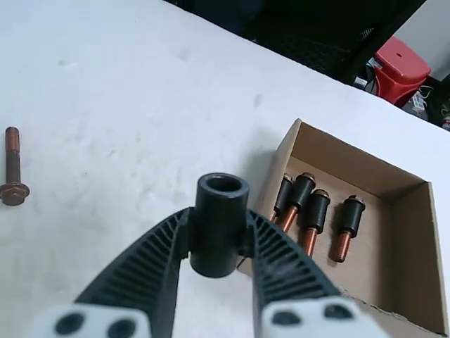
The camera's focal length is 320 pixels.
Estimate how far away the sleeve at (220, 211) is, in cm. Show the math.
True span ≈ 4.3 cm
Opposite edges: (220, 172), (220, 277)
Span in the image = 277 − 172 = 105 px
Distance = focal length × true span / span in the image = 320 × 4.3 / 105 = 13.1 cm
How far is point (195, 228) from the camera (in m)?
0.127
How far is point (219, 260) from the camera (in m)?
0.128
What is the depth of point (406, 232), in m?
0.307
